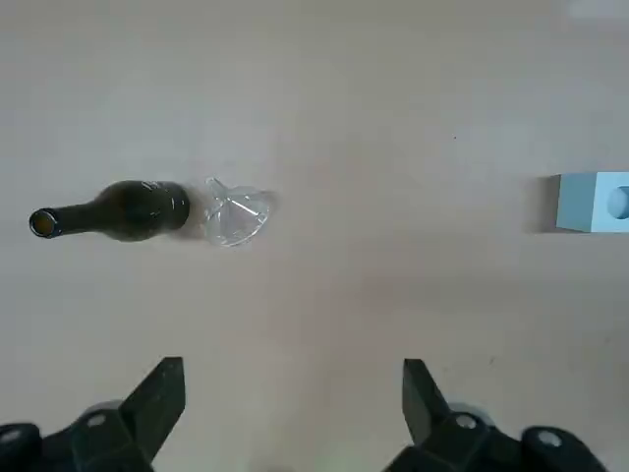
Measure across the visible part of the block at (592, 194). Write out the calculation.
True size ≈ 8.8 cm
Opposite edges: (592, 172), (592, 231)
Size in pixels = 231 - 172 = 59 px
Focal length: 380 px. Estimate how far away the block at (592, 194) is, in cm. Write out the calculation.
Depth = focal length * true size / size in pixels = 380 * 8.8 / 59 = 56.7 cm
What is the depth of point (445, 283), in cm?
66.3
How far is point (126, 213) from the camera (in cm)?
47.6
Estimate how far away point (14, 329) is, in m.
0.675
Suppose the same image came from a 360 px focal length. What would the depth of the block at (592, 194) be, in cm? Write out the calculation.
Depth = focal length * true size / size in pixels = 360 * 8.8 / 59 = 53.7 cm
